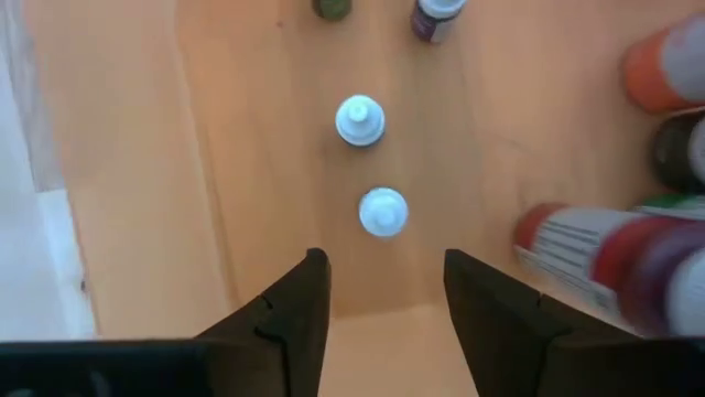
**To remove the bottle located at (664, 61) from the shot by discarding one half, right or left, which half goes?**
right

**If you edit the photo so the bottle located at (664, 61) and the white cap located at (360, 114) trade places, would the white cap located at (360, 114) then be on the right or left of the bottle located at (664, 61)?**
right

